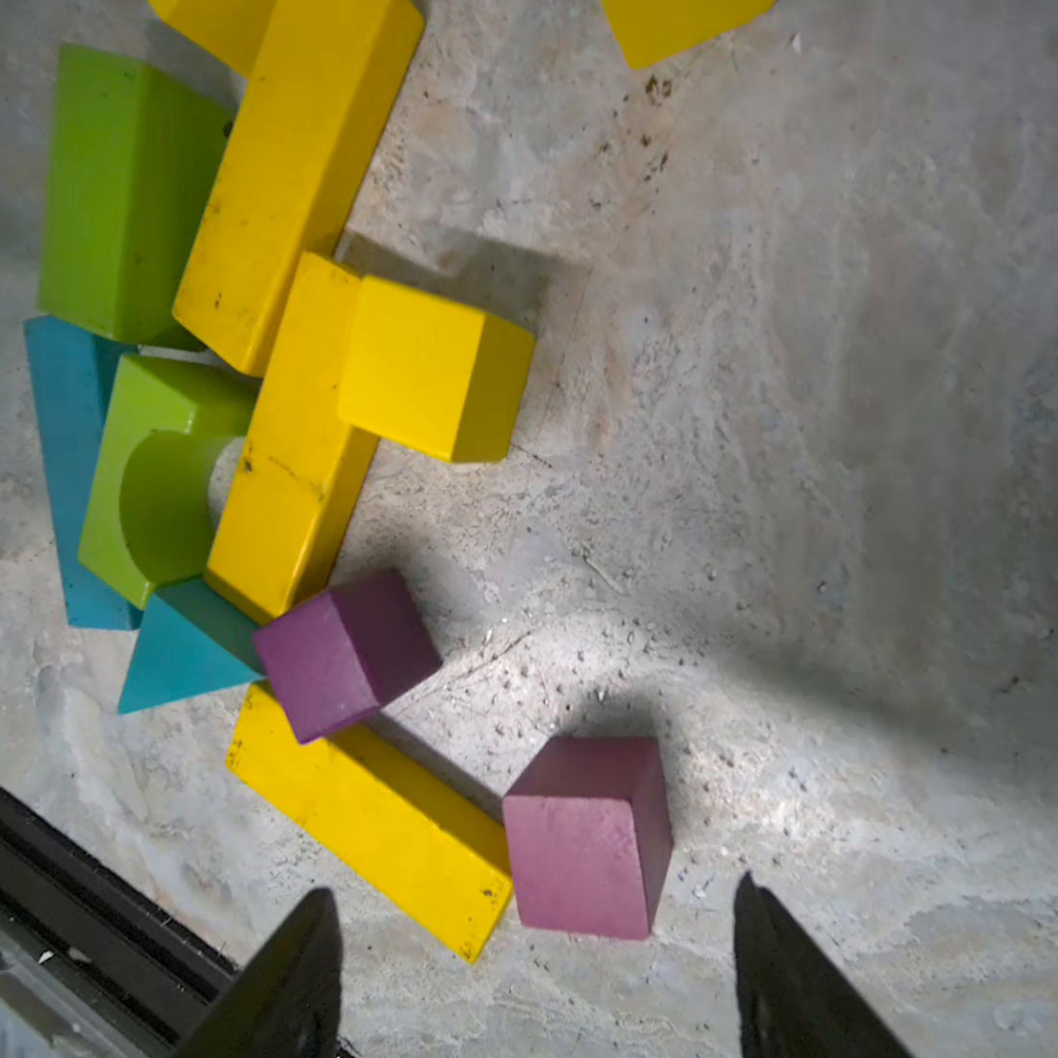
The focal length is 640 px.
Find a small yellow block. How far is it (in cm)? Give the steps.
Location: (438, 360)
Edge pixels: (348, 349), (518, 403)
Size in pixels = √((518 − 348)² + (403 − 349)²) = 178 px
Physical size ≈ 4.0 cm
Distance from the camera = focal length × physical size / size in pixels = 640 × 4.0 / 178 = 14.4 cm
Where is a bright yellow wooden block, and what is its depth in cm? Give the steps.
Location: (362, 797)
Edge pixels: (245, 704), (503, 908)
Size in pixels = √((503 − 245)² + (908 − 704)²) = 329 px
Physical size ≈ 8.8 cm
Distance from the camera = focal length × physical size / size in pixels = 640 × 8.8 / 329 = 17.1 cm
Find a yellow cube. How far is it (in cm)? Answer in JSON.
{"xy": [648, 38], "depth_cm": 13.5}
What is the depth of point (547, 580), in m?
0.164
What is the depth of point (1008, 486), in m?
0.129
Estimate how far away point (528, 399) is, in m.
0.159
